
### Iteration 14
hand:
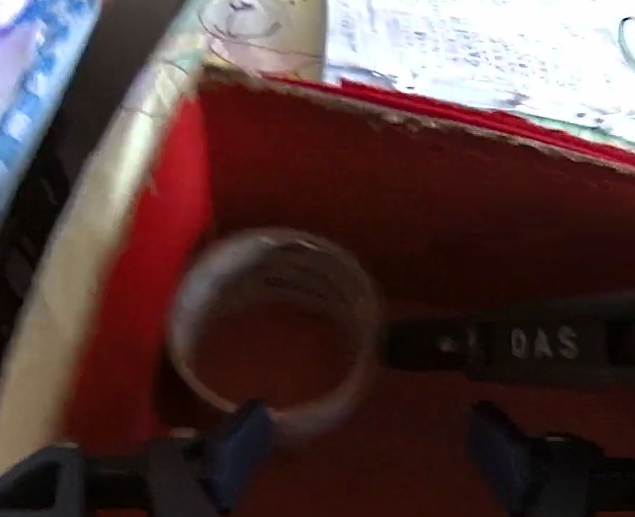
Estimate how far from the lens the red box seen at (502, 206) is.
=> 18.8 cm

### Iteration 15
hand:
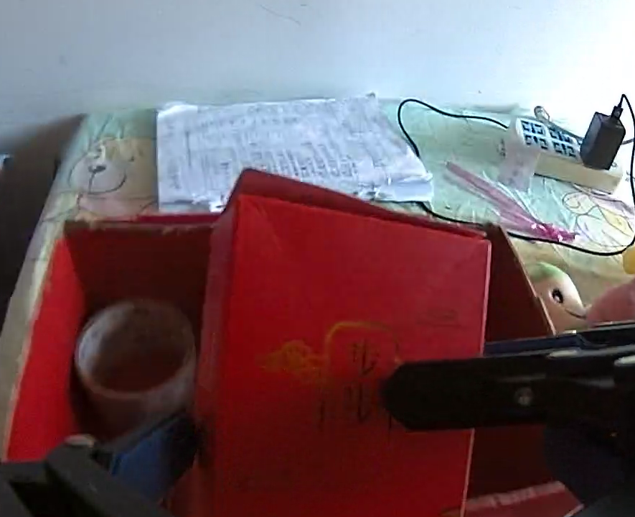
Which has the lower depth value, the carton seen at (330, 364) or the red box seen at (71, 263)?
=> the carton
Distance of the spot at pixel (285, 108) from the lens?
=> 67.4 cm
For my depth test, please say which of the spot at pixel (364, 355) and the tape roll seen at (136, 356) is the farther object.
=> the tape roll seen at (136, 356)
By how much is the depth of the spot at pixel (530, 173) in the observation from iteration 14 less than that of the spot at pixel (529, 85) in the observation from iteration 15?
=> 57.7 cm
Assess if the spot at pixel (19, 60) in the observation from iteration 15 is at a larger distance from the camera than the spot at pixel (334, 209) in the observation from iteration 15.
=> yes
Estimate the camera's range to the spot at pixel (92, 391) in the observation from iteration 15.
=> 30.4 cm
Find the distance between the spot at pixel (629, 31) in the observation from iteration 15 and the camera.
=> 69.5 cm
